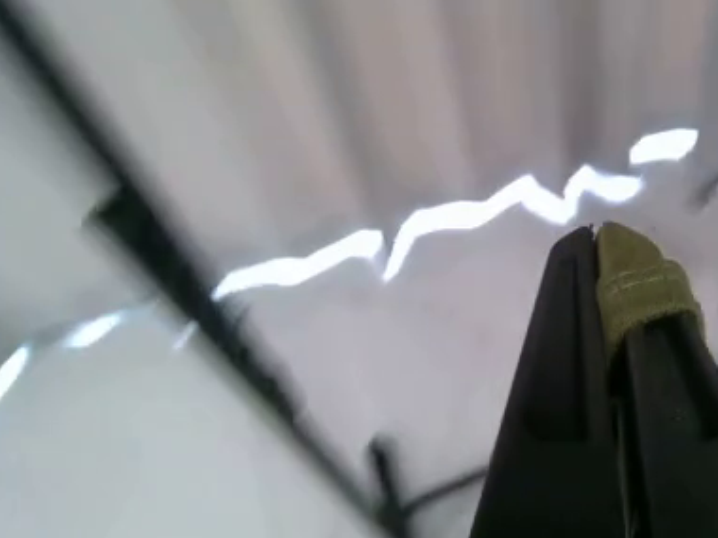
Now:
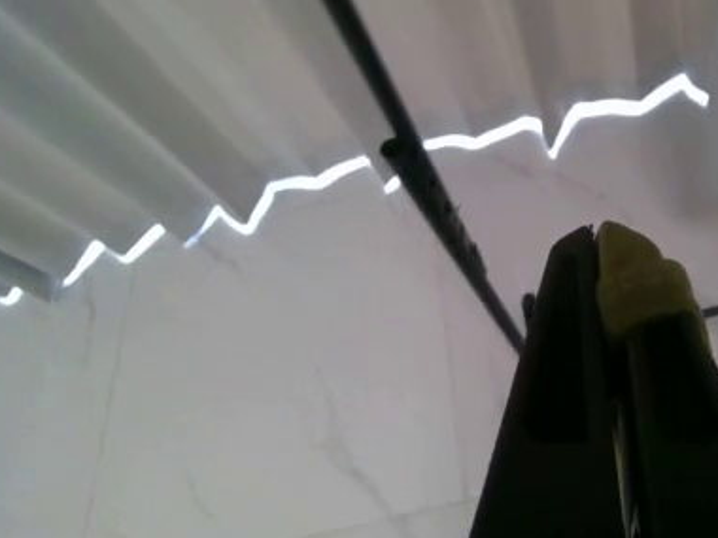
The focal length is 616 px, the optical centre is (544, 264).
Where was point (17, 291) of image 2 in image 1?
out of view
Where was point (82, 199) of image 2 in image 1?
out of view
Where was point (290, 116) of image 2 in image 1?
[36, 254]
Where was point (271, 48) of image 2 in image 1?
[1, 164]
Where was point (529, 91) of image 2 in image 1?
[353, 208]
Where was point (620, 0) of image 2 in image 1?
[444, 105]
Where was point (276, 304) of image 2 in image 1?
[6, 514]
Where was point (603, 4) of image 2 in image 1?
[426, 109]
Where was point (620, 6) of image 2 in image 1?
[445, 111]
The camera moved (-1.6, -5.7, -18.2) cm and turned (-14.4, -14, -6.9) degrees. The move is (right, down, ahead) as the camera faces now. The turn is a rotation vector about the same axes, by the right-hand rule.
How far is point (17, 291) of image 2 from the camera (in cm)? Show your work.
In image 1: out of view, so can't triangulate
Estimated depth ≈ 160.0 cm
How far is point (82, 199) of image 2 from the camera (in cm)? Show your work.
In image 1: out of view, so can't triangulate
Estimated depth ≈ 142.6 cm
